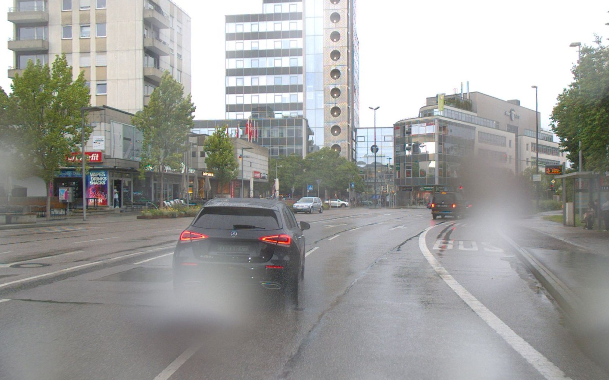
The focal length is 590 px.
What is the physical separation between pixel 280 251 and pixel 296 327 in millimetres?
930

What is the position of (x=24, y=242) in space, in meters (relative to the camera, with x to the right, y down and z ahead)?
(-8.16, 1.46, 17.68)

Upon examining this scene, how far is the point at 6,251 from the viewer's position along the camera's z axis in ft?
48.4

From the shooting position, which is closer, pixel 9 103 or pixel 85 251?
pixel 85 251

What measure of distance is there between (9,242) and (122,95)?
50072 millimetres

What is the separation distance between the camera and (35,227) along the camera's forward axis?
26831 millimetres

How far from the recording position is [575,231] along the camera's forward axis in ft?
87.2

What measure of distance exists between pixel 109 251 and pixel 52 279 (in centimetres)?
560

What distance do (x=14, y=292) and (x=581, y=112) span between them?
17572 mm

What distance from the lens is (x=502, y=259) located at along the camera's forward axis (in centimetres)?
1586

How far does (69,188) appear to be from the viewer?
43044 mm

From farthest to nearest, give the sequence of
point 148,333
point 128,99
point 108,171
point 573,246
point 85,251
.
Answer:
point 128,99, point 108,171, point 573,246, point 85,251, point 148,333

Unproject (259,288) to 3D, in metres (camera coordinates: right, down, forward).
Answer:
(-0.55, 1.15, 7.31)

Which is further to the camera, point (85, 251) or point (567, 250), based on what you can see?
point (567, 250)

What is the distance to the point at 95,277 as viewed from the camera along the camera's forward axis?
406 inches

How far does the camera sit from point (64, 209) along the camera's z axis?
43.6 metres

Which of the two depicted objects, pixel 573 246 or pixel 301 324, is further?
pixel 573 246

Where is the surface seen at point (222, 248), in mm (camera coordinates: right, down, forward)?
(-1033, 699, 7500)

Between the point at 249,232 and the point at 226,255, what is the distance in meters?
0.40

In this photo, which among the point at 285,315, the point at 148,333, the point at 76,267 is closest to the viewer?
the point at 148,333

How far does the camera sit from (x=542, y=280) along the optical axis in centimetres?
1117

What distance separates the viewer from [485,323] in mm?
7279

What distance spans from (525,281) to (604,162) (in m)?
10.1
